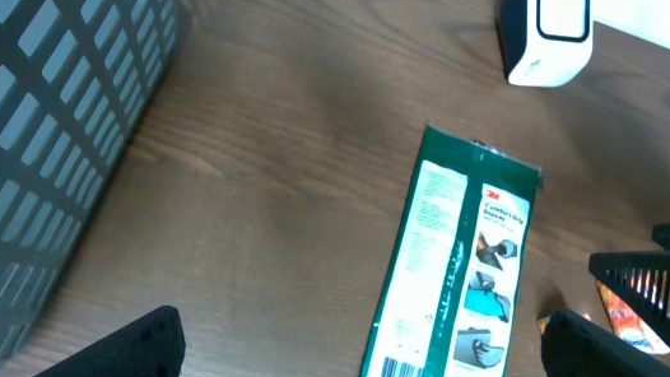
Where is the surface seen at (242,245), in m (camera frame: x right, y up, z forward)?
(-0.083, -0.051, 0.382)

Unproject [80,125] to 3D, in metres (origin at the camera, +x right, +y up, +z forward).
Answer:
(-0.161, 0.040, 0.271)

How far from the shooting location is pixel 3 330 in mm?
280

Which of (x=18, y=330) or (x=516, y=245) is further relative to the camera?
(x=516, y=245)

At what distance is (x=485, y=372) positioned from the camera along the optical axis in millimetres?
376

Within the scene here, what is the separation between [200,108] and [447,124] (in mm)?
262

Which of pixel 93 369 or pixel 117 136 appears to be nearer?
pixel 93 369

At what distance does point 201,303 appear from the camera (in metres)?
0.363

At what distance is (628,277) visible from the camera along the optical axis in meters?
0.265

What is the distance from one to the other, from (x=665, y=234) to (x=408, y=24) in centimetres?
34.3

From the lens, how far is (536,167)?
45.9cm

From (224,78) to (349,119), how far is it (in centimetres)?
13.3

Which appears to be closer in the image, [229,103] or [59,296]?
[59,296]

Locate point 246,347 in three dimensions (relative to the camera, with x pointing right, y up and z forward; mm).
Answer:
(-75, -135, 359)

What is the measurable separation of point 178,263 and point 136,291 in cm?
3.9

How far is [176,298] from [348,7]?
0.359m

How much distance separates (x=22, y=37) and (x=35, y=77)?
0.076 ft

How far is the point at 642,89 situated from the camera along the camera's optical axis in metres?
0.533

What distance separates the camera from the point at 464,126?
1.517 feet

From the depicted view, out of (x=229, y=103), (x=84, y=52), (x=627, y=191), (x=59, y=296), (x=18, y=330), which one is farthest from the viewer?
(x=627, y=191)

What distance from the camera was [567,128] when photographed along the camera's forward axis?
49.0cm

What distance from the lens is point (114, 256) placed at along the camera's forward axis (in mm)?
361

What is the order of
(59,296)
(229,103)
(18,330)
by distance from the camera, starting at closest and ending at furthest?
(18,330) < (59,296) < (229,103)
